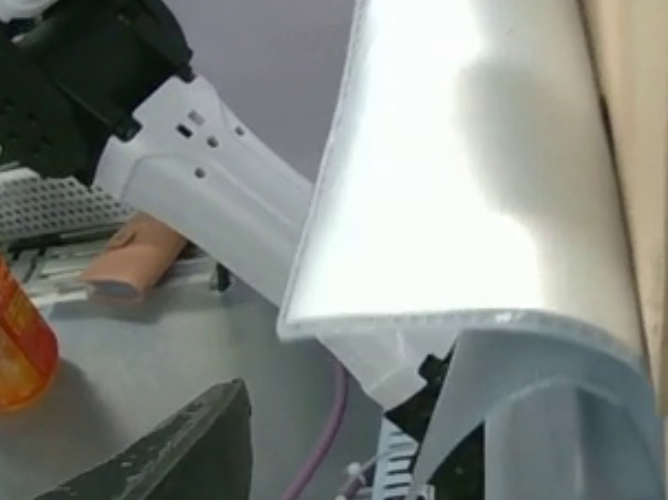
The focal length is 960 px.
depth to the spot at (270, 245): 47.2 centimetres
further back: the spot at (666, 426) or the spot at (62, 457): the spot at (62, 457)
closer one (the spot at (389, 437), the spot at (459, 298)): the spot at (459, 298)
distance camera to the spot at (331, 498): 62.7 centimetres
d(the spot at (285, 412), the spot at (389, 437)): 9.1 centimetres
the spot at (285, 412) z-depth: 70.4 centimetres
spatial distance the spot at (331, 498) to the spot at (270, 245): 22.9 centimetres
